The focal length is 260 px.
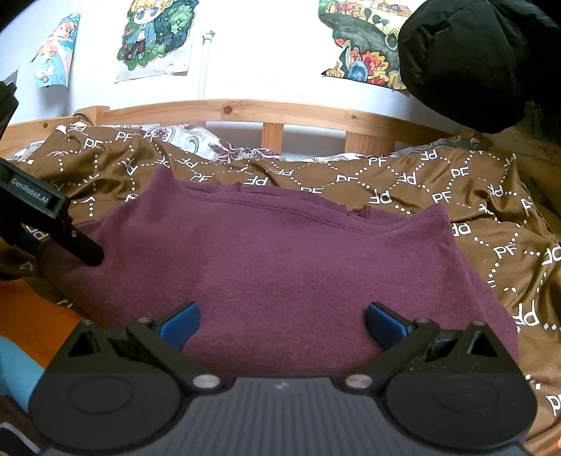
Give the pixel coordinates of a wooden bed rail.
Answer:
(280, 112)

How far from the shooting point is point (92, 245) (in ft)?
0.563

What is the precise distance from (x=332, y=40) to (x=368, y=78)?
0.137 meters

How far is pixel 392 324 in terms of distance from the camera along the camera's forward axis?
106 millimetres

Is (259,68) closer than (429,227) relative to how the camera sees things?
No

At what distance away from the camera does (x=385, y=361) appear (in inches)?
2.56

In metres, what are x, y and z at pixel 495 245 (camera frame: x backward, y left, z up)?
(-0.233, -0.253, -0.002)

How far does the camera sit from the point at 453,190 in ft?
1.070

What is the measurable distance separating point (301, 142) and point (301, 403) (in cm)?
59.5

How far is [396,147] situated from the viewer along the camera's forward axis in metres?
0.543

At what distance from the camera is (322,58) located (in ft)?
1.735

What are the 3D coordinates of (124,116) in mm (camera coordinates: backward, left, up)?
(-539, 424, 339)

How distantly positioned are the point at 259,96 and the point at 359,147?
0.919 ft

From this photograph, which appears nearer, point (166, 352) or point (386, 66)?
point (166, 352)

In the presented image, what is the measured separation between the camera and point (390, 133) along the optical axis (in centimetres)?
53.1

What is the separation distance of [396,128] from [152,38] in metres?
0.713

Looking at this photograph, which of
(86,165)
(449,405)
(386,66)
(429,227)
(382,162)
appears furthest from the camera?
(386,66)

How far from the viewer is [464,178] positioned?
32.4cm
